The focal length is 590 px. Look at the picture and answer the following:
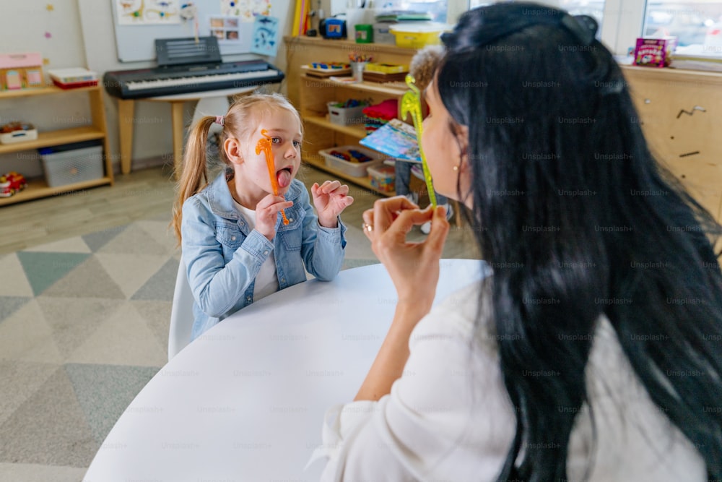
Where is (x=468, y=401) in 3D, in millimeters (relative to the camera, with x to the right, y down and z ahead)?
(102, 152, 559)

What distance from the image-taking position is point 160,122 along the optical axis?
4.26 metres

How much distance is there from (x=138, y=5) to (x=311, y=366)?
3.69 meters

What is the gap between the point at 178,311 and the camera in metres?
1.33

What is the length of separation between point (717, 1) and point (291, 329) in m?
2.44

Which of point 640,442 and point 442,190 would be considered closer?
point 640,442

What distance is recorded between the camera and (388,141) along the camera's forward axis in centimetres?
295

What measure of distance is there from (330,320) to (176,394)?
313 millimetres

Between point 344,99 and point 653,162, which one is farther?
point 344,99

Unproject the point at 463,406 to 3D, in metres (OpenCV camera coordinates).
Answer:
(0.10, 0.16, 0.56)

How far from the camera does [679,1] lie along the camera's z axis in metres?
2.59

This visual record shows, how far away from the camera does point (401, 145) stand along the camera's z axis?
2932 mm

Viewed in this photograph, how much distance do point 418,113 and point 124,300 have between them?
6.06 ft

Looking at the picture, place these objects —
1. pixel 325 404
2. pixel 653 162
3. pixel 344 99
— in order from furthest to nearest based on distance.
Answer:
1. pixel 344 99
2. pixel 325 404
3. pixel 653 162

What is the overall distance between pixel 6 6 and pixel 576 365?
13.1ft

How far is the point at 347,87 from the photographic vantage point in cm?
407

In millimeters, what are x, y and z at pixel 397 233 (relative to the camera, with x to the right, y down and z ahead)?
(45, -10, 735)

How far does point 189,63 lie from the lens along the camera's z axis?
4.12 m

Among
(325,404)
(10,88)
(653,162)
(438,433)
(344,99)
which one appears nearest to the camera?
(438,433)

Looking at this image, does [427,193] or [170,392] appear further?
[427,193]

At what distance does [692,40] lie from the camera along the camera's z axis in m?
2.58

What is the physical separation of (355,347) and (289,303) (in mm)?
203

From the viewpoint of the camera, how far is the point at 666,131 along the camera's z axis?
2.39 metres
